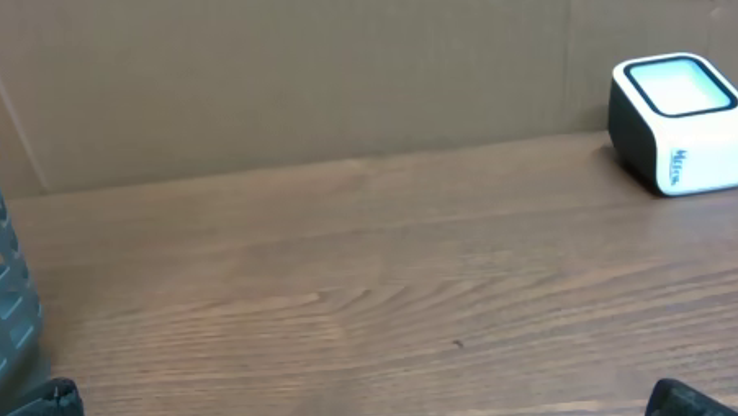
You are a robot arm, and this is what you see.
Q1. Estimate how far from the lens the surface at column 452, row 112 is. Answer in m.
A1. 0.620

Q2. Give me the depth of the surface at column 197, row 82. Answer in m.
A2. 0.622

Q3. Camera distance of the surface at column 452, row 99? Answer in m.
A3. 0.612

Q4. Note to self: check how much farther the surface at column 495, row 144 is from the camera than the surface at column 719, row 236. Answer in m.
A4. 0.213

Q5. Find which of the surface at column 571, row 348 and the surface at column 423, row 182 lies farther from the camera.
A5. surface at column 423, row 182

